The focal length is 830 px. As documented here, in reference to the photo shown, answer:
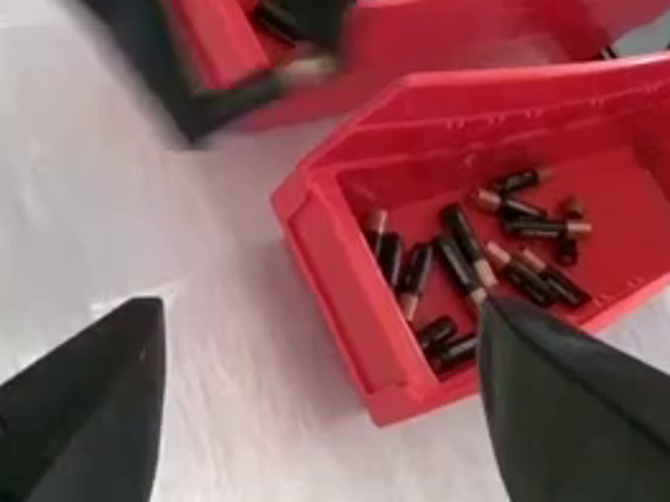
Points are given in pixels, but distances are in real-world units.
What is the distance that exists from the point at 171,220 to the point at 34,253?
0.058 meters

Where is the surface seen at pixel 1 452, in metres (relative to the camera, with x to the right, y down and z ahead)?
(-0.026, 0.016, 0.063)

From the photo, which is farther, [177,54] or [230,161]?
[230,161]

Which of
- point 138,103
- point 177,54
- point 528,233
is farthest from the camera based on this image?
point 528,233

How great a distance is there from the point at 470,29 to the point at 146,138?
146 millimetres

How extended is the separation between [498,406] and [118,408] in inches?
1.95

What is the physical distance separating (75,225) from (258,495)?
0.118 m

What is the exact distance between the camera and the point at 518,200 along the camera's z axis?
0.424 meters

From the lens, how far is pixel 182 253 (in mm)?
320

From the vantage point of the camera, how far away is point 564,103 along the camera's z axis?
0.366 metres

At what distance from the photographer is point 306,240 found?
1.024 feet

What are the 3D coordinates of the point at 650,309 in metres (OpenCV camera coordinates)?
(0.164, 0.030, 0.455)

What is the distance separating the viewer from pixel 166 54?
0.186 meters

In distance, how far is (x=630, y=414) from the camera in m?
0.077

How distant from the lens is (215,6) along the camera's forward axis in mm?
319

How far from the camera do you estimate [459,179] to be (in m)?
0.394

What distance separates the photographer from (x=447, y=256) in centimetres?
38.2

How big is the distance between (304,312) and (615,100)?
0.609 feet

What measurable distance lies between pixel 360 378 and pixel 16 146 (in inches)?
6.09

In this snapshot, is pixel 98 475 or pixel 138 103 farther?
pixel 138 103

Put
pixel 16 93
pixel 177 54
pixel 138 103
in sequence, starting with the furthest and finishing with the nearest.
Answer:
pixel 138 103
pixel 16 93
pixel 177 54

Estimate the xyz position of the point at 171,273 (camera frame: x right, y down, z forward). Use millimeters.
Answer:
(-63, 9, 314)

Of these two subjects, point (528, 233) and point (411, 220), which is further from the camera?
point (528, 233)
